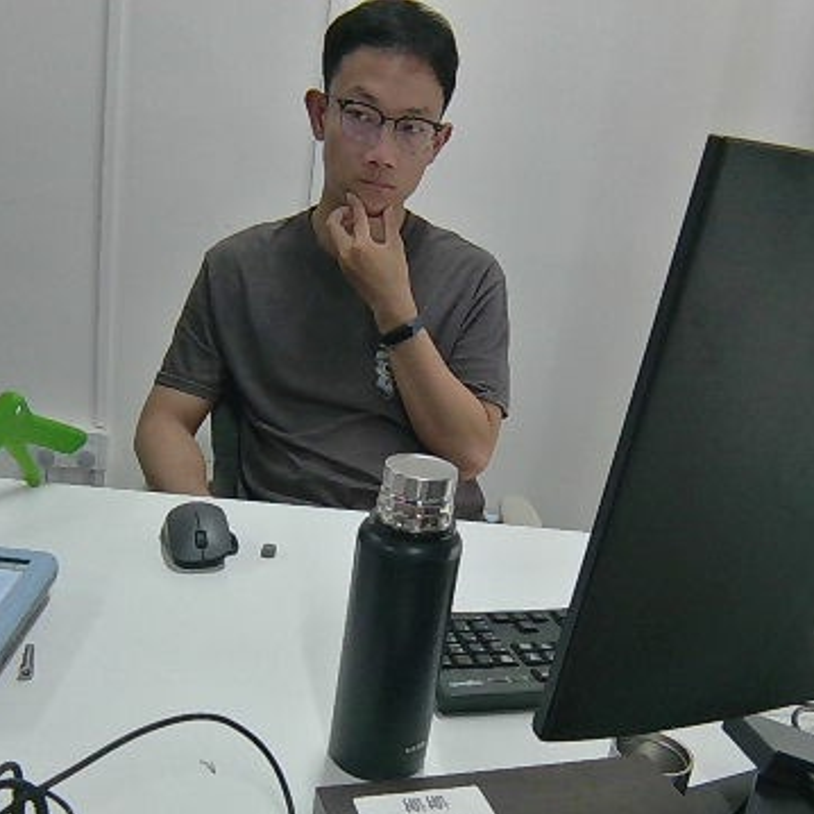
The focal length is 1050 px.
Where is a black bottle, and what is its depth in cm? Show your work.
Position in the image: (393, 615)
Edge pixels: (349, 609), (445, 625)
Size in the image = √((445 - 349)² + (625 - 609)²) = 97 px
Physical size ≈ 6.5 cm
Depth = focal length × physical size / size in the image = 1050 × 6.5 / 97 = 70.4 cm
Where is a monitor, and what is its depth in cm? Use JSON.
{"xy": [778, 427], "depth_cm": 52.1}
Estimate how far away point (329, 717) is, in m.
0.801
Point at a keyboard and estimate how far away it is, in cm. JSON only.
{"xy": [495, 654], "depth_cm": 88.6}
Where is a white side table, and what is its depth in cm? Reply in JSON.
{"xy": [143, 679], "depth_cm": 81.4}
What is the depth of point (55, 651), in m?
0.829
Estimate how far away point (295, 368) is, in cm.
147.6
